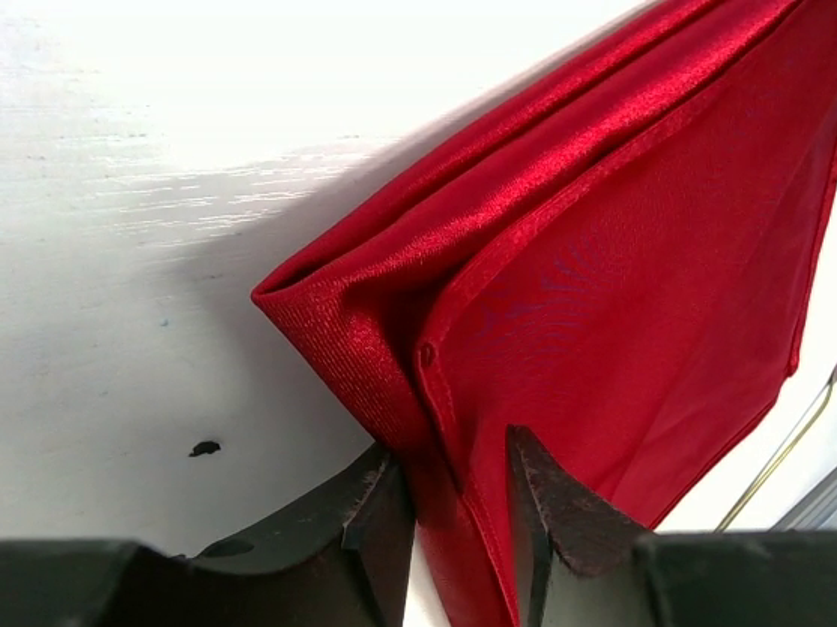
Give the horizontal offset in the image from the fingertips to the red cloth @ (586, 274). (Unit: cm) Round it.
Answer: 3 to the right
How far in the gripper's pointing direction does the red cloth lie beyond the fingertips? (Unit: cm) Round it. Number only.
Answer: 4
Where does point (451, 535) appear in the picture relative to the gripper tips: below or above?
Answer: below
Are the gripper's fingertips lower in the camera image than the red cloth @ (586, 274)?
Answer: yes
